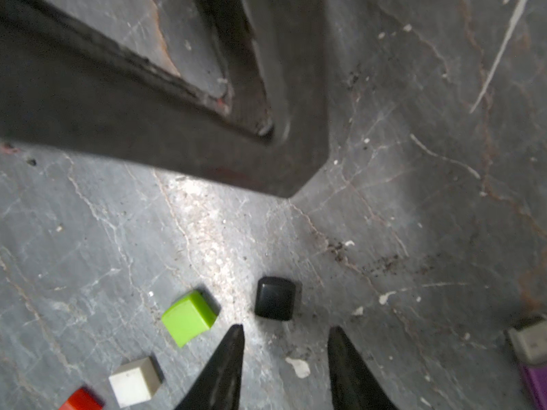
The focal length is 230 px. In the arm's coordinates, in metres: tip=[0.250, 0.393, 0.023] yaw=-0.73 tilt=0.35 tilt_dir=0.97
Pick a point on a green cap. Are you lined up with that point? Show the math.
Green cap: at (189, 318)
Where the gripper would land: (292, 318)
Offset right in the picture ≈ -0.045 m
Offset up in the picture ≈ 0.003 m
Picture right, in the arm's axes = (cos(yaw), sin(yaw)) = (cos(-0.73), sin(-0.73)) = (0.745, -0.667)
Picture up, in the arm's axes = (-sin(yaw), cos(yaw)) = (0.667, 0.745)
Move = offset right × picture right + offset up × picture up = -0.045 × (0.745, -0.667) + 0.003 × (0.667, 0.745) = (-0.032, 0.032) m
Goal = tip + move = (0.250, 0.393) + (-0.032, 0.032) = (0.218, 0.425) m
Distance to move = √((-0.032)² + 0.032²) = 0.045 m
Lined up (within 0.02 m)? 0.045 ≥ 0.02, so no
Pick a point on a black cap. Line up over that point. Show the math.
Black cap: at (276, 298)
Where the gripper would land: (292, 318)
Offset right in the picture ≈ -0.006 m
Offset up in the picture ≈ 0.012 m
Picture right, in the arm's axes = (cos(yaw), sin(yaw)) = (cos(-0.73), sin(-0.73)) = (0.745, -0.667)
Picture up, in the arm's axes = (-sin(yaw), cos(yaw)) = (0.667, 0.745)
Move = offset right × picture right + offset up × picture up = -0.006 × (0.745, -0.667) + 0.012 × (0.667, 0.745) = (0.004, 0.013) m
Goal = tip + move = (0.250, 0.393) + (0.004, 0.013) = (0.254, 0.406) m
Distance to move = √(0.004² + 0.013²) = 0.014 m
Lined up before moving (within 0.02 m)? 0.014 < 0.02, so yes
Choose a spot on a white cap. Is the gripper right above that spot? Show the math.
White cap: at (134, 381)
Where the gripper would land: (292, 318)
Offset right in the picture ≈ -0.075 m
Offset up in the picture ≈ -0.031 m
Picture right, in the arm's axes = (cos(yaw), sin(yaw)) = (cos(-0.73), sin(-0.73)) = (0.745, -0.667)
Picture up, in the arm's axes = (-sin(yaw), cos(yaw)) = (0.667, 0.745)
Move = offset right × picture right + offset up × picture up = -0.075 × (0.745, -0.667) + (-0.031) × (0.667, 0.745) = (-0.077, 0.027) m
Goal = tip + move = (0.250, 0.393) + (-0.077, 0.027) = (0.173, 0.420) m
Distance to move = √((-0.077)² + 0.027²) = 0.082 m
Lined up (within 0.02 m)? 0.082 ≥ 0.02, so no
